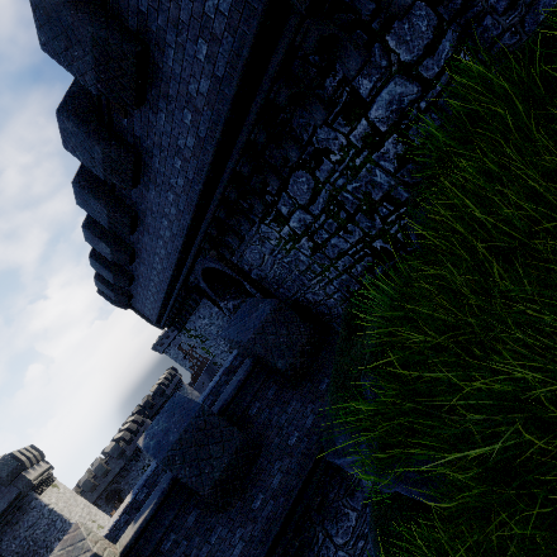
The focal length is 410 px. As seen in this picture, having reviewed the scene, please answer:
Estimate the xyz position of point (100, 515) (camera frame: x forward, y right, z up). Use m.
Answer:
(39.77, -16.03, -21.43)

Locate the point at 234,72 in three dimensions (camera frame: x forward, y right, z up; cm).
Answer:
(551, -60, 289)

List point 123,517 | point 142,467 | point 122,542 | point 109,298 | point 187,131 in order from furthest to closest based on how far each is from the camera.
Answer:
point 142,467
point 109,298
point 123,517
point 122,542
point 187,131

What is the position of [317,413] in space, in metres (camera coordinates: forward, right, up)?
(10.41, 1.00, -3.35)

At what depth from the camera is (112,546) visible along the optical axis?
878cm

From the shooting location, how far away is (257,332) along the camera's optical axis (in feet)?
32.6

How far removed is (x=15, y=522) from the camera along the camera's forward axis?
31.7m

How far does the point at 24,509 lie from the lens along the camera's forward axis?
3193 centimetres

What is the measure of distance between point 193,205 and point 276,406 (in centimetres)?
520

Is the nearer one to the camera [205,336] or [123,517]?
[123,517]

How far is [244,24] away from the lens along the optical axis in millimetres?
4816

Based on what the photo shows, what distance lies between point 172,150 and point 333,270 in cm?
417

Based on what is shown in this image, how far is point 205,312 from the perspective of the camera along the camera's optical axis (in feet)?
55.8

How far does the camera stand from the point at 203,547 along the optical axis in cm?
886

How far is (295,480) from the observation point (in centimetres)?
980

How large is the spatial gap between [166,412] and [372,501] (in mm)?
5046

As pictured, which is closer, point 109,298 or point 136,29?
point 136,29

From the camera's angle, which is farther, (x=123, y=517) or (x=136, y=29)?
(x=123, y=517)

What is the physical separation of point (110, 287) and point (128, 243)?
6.05m

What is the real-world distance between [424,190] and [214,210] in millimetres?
5527

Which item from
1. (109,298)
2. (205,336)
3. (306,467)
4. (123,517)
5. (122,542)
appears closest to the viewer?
(122,542)

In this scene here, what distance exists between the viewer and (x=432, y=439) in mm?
3139

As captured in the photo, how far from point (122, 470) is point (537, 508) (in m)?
62.9
